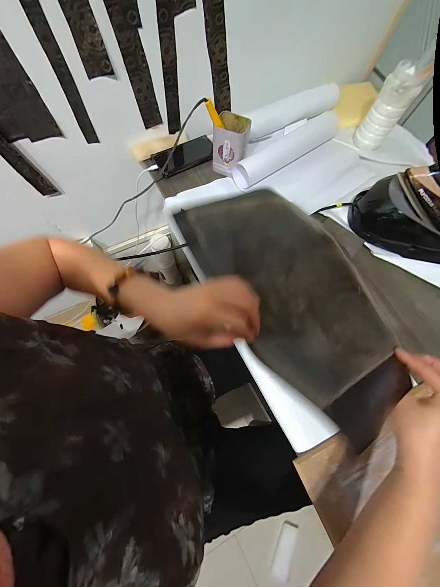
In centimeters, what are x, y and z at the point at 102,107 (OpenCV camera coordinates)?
(-25.1, -39.6, 48.9)

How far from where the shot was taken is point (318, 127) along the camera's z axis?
0.574 metres

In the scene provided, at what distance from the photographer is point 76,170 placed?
0.579m

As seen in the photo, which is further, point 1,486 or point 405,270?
point 405,270

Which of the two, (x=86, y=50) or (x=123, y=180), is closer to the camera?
(x=86, y=50)

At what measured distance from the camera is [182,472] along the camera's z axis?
0.258 meters

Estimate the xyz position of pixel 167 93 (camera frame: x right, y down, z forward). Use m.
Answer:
(-0.120, -0.459, 0.525)

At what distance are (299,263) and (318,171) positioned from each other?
35.9cm

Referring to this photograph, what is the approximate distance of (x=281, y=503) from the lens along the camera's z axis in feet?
1.441

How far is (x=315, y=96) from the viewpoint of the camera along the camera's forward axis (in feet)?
1.974

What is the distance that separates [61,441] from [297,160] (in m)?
0.720

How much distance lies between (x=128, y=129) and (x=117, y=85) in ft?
0.284

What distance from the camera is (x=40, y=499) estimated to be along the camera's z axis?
0.454 feet

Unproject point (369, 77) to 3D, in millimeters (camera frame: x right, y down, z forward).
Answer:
(467, -675, 716)

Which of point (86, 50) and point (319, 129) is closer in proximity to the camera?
point (86, 50)

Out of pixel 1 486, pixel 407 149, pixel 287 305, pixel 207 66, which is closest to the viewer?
pixel 1 486

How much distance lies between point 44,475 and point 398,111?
859mm

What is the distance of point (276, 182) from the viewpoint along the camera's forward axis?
1.867 feet

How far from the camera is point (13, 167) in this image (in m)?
0.496

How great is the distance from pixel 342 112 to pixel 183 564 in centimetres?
102.2

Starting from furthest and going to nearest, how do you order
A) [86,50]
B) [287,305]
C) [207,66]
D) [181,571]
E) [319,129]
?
[319,129], [207,66], [86,50], [287,305], [181,571]

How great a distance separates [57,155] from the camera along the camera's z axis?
541 mm

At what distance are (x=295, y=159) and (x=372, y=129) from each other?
20.5 centimetres
